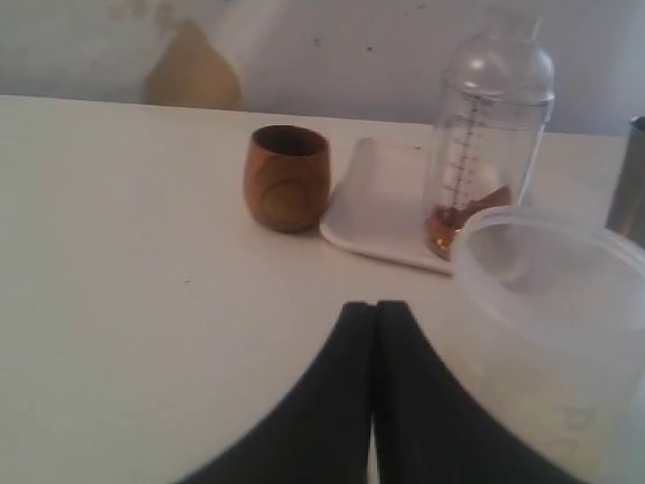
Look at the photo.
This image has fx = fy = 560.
**Hey, how wide's the wooden cup at pixel column 288, row 164, in mm? Leave out the unit.**
62

**Give me the direct distance from the wooden cup at pixel column 288, row 164 to the measuring cup at pixel column 560, row 363. [mm] Leave out the unit.**
235

**camera to the measuring cup at pixel column 560, row 363 distance pls
[mm] Leave out the unit.**
209

